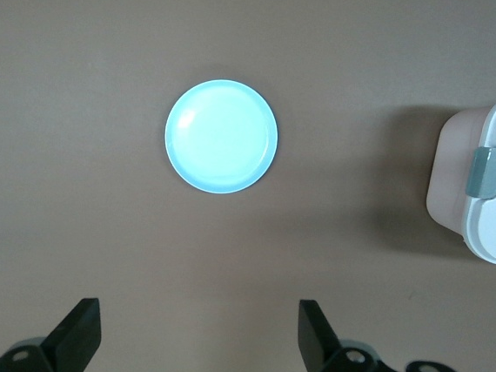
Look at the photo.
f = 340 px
end effector to the light blue plate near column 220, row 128 axial = 41.7 cm
wrist-cam vertical offset from the tool axis to the light blue plate = Up 13.1 cm
fingertip-to-light blue plate lateral offset = Right 1.0 cm
